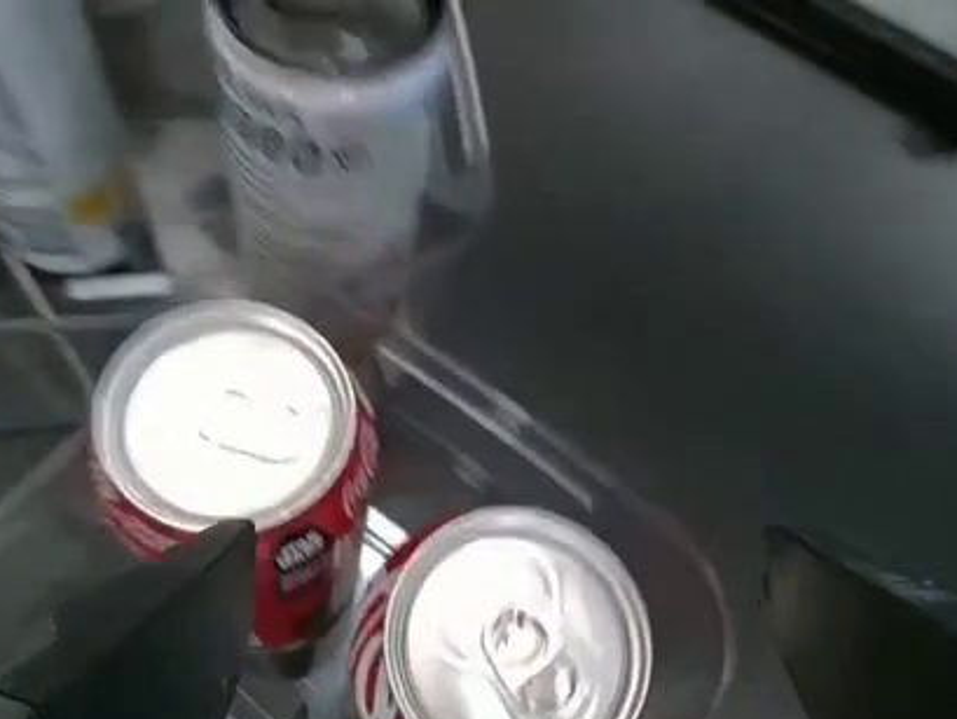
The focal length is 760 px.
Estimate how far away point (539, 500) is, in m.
0.31
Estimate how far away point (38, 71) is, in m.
0.23
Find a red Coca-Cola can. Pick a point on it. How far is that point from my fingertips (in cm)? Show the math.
Where the fingertips would meet: at (506, 556), depth ≈ 10.9 cm
Red Coca-Cola can: at (504, 631), depth ≈ 15.6 cm
Forward = object depth - fingertip depth = 15.6 - 10.9 = 4.7 cm
Right of the fingertips ≈ 0.4 cm
Down from the fingertips ≈ 2.3 cm
Distance = sqrt(forward^2 + right^2 + down^2) = sqrt(4.7^2 + 0.4^2 + 2.3^2) = 5.2 cm
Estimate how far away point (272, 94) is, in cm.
17.2
